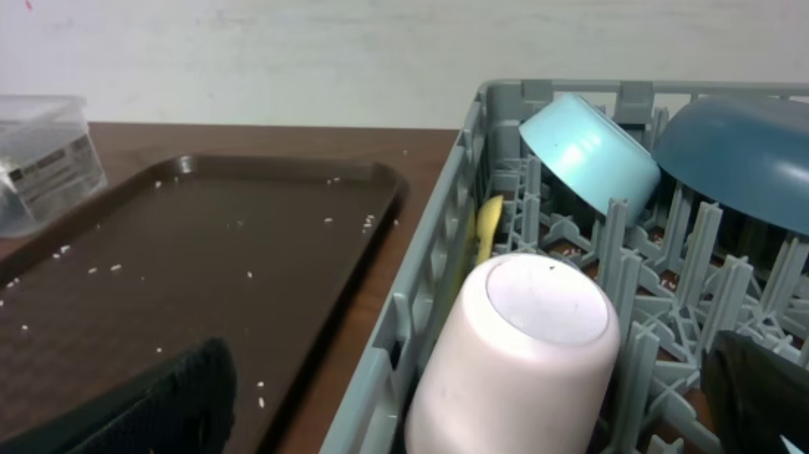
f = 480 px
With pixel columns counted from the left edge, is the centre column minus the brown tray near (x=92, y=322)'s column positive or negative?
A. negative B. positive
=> B.
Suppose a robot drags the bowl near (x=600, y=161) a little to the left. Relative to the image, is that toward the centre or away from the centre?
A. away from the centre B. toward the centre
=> B.
